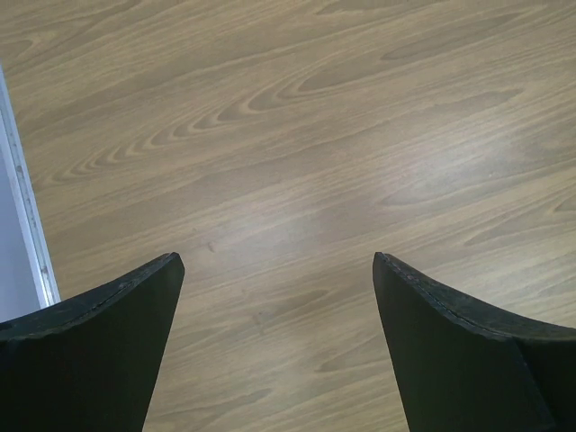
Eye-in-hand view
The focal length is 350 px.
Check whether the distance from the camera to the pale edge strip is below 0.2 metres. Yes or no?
No.
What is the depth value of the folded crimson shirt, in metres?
Not in this picture.
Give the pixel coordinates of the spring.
Not in the image.
